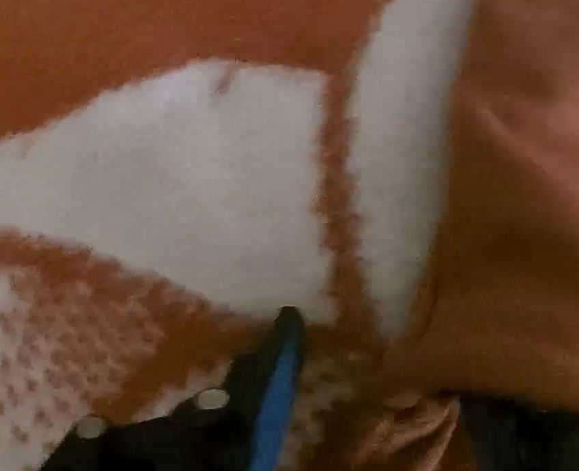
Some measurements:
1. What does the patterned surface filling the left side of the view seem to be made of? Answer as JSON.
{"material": "fabric"}
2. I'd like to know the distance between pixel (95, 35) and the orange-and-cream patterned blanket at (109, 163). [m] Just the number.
0.063
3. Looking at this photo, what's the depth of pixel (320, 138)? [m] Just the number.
0.148
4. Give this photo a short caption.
Blurry close-up of patterned fabric
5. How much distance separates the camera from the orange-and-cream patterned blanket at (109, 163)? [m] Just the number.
0.139
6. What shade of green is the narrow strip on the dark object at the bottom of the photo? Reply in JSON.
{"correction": "The strip isn't green", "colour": "blue"}
